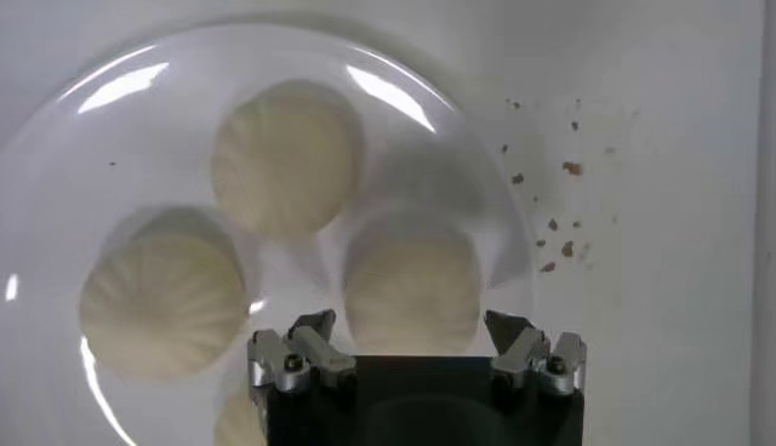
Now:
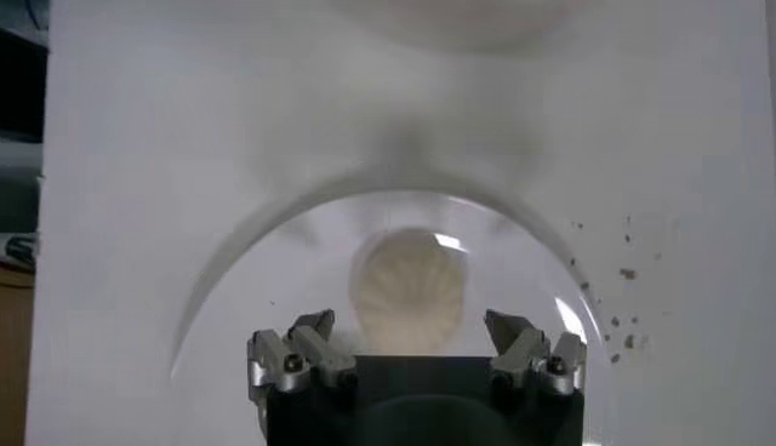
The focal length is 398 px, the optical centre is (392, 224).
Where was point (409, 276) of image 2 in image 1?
[295, 149]
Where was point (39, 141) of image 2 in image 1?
out of view
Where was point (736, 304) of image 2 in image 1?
[699, 215]
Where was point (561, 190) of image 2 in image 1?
[496, 60]
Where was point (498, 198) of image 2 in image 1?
[416, 62]
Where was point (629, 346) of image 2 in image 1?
[568, 253]
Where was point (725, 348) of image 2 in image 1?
[681, 265]
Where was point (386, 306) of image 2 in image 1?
[265, 183]
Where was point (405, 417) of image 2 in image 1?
on the gripper
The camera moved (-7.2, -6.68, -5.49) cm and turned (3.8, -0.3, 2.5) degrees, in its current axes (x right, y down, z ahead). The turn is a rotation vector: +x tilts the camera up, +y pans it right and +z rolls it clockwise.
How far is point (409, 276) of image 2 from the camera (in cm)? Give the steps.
Same point in image 1: (295, 149)
Lens distortion: small
Without the rotation = (295, 149) rotated by (-3.8, 0.3, -2.5) degrees = (296, 180)
Parallax in x = 296 - 409 = -113 px
Pixels from centre = 296 - 392 = -96 px
Depth = (focal length * move right - pixels from centre * move ahead) / parallax = (398 * (-7.2) - (-96) * (-5.49)) / (-113) = (-2865.6 - 527.04) / (-113) = -3392.64 / (-113) = 30.0 cm
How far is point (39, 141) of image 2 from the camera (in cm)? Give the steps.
Same point in image 1: out of view, so can't triangulate
Depth by eye ~ 73.0 cm
